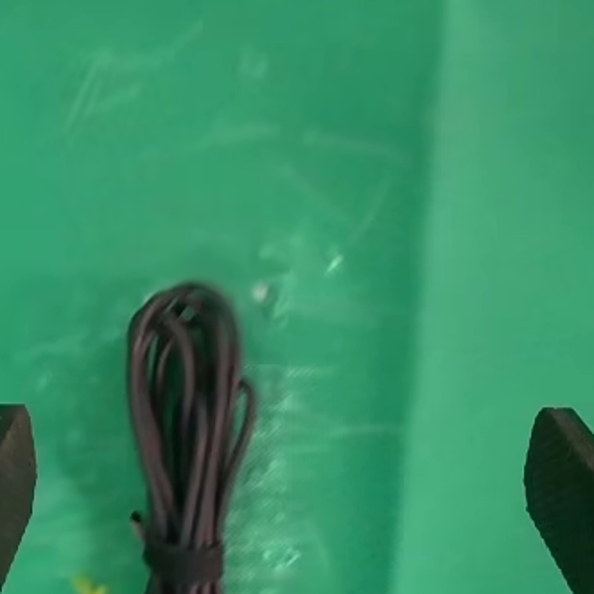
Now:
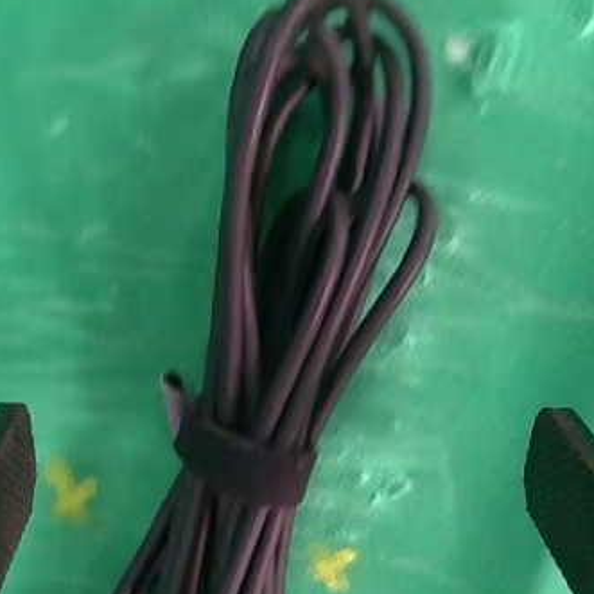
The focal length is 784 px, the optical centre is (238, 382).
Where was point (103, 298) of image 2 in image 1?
[88, 475]
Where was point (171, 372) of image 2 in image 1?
[134, 512]
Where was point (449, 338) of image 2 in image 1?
[297, 458]
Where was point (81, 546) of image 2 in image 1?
out of view
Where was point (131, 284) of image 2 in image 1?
[102, 463]
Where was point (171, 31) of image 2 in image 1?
[96, 317]
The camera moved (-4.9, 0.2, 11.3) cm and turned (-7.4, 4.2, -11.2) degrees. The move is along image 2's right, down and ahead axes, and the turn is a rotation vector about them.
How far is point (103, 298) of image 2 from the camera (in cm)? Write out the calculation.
Same point in image 1: (88, 475)
Lens distortion: small
With the camera's turn undone = (88, 475) rotated by (7.4, -4.2, 11.2) degrees = (23, 338)
Parallax in x = 23 - 103 = -80 px
Pixels from centre = 23 - 238 = -215 px
Depth = (focal length * move right - pixels from centre * move ahead) / parallax = (784 * (-4.9) - (-215) * 11.3) / (-80) = (-3841.6 - (-2429.5)) / (-80) = -1412.1 / (-80) = 17.7 cm
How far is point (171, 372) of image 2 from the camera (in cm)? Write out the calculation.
Same point in image 1: (134, 512)
Lens distortion: small
With the camera's turn undone = (134, 512) rotated by (7.4, -4.2, 11.2) degrees = (63, 383)
Parallax in x = 63 - 171 = -108 px
Pixels from centre = 63 - 238 = -175 px
Depth = (focal length * move right - pixels from centre * move ahead) / parallax = (784 * (-4.9) - (-175) * 11.3) / (-108) = (-3841.6 - (-1977.5)) / (-108) = -1864.1 / (-108) = 17.3 cm
